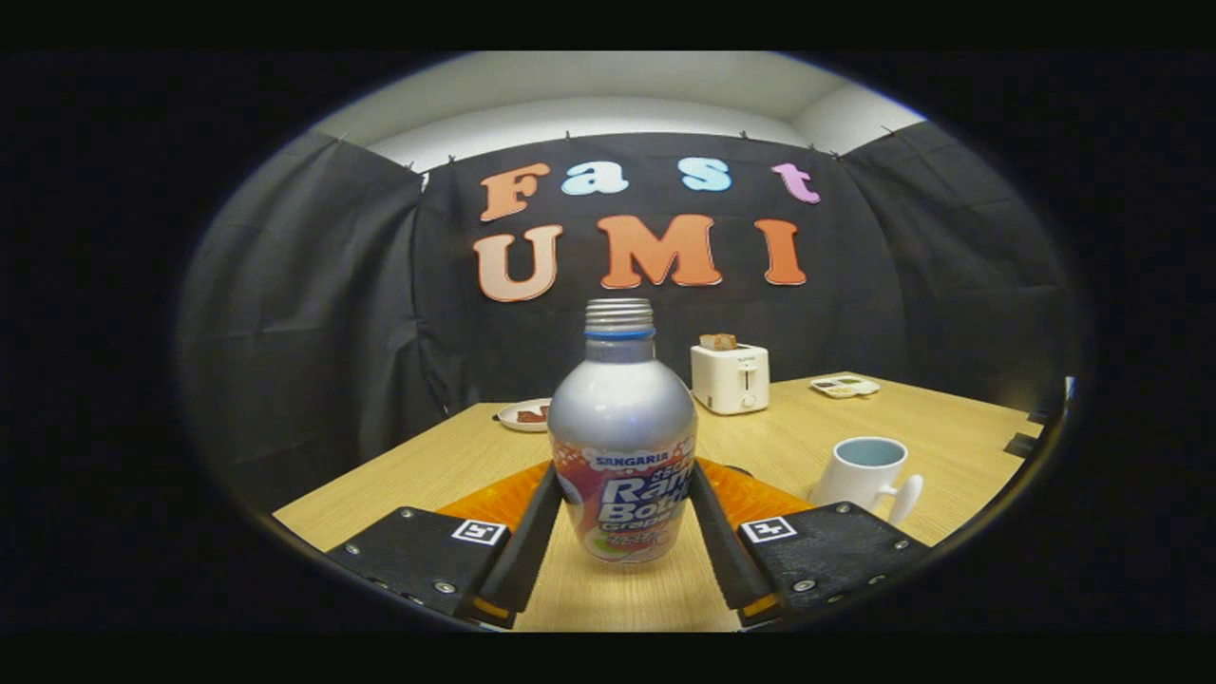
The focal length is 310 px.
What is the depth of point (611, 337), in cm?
11.2
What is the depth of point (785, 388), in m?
0.751
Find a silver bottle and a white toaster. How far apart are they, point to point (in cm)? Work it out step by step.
Silver bottle: at (621, 418), depth ≈ 10.4 cm
White toaster: at (729, 376), depth ≈ 58.5 cm
Gap across the image ≈ 22.6 cm
Depth gap = 58.5 - 10.4 = 48.1 cm
Distance = √(gap across the image² + depth gap²) = √(22.6² + 48.1²) = 53.1 cm
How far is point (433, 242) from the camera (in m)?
0.940
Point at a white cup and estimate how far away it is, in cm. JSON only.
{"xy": [861, 480], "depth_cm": 17.8}
